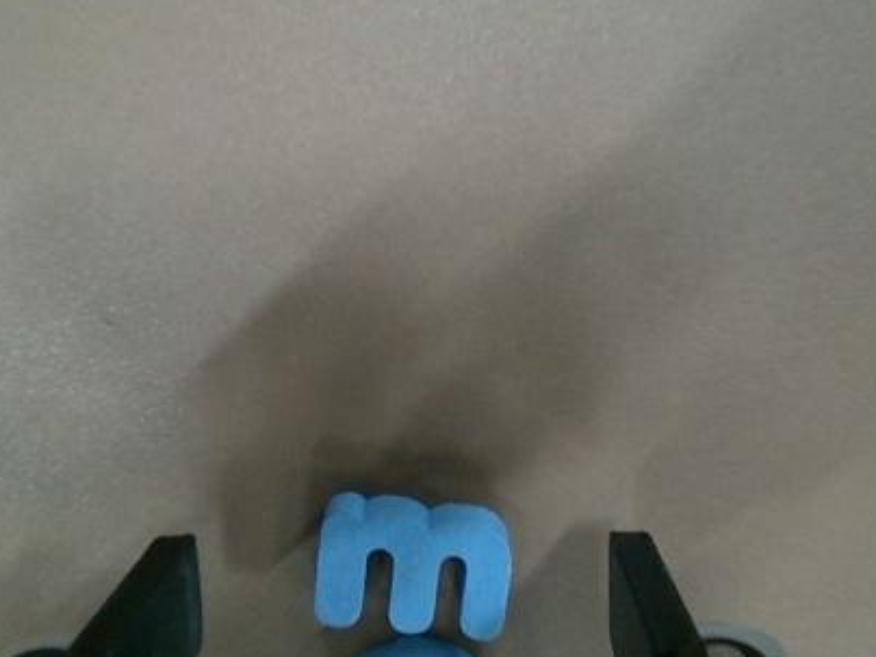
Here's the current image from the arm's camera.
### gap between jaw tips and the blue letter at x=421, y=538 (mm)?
12

